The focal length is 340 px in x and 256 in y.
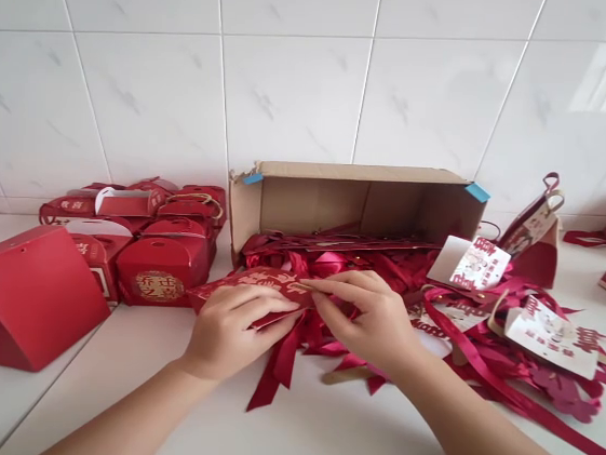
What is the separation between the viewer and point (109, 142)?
2.168 ft

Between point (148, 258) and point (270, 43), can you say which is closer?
point (148, 258)

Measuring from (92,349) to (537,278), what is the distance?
61.9cm

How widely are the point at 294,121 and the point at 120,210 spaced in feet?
1.259

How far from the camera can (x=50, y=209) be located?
0.554 meters

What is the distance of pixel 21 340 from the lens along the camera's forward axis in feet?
0.981

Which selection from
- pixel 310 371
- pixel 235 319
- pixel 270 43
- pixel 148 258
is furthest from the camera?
pixel 270 43

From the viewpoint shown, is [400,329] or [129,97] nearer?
[400,329]

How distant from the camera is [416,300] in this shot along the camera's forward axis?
455 mm

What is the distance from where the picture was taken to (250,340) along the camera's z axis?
0.288 m

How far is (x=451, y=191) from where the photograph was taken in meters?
0.552

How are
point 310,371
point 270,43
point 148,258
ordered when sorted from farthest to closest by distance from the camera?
1. point 270,43
2. point 148,258
3. point 310,371

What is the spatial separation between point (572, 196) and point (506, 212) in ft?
0.401

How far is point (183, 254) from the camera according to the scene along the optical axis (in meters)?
0.407

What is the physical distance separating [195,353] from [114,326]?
0.608 ft

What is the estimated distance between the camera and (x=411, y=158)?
2.300 ft

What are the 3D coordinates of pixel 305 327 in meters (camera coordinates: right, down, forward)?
(0.001, 0.154, 0.396)

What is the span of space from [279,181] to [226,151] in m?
0.177

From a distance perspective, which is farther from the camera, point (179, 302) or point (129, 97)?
point (129, 97)

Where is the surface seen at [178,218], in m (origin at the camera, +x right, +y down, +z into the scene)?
(-0.190, -0.018, 0.505)

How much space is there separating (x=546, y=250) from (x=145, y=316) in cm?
57.5

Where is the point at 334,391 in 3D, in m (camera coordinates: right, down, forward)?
(0.029, 0.212, 0.333)

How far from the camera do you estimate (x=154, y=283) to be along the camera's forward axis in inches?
16.31
